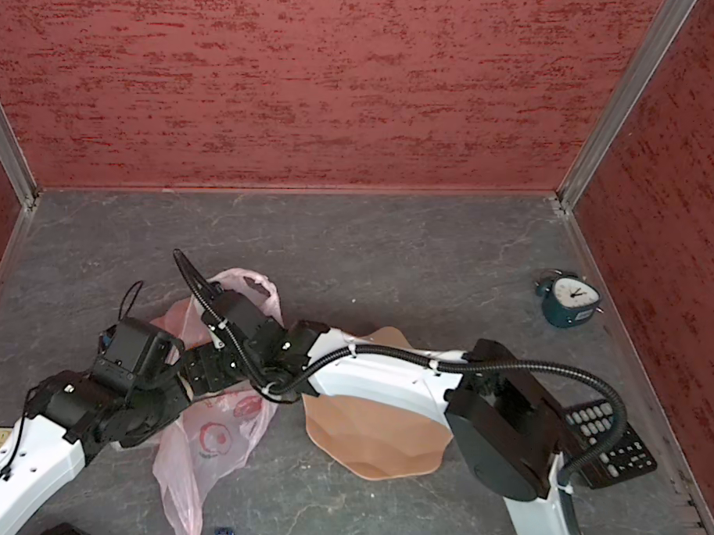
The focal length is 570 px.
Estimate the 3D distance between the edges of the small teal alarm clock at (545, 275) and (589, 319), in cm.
10.4
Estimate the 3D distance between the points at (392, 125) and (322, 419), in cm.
59.2
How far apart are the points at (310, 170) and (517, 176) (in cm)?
45.8
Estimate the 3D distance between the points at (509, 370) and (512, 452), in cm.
7.3
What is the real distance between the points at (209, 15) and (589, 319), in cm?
85.4
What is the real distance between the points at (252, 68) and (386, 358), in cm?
65.1
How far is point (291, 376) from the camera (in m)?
0.655
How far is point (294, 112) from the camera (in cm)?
110.5
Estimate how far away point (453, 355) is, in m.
0.546
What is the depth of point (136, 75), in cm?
104.6
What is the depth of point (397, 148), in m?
1.180
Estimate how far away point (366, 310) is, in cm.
105.1
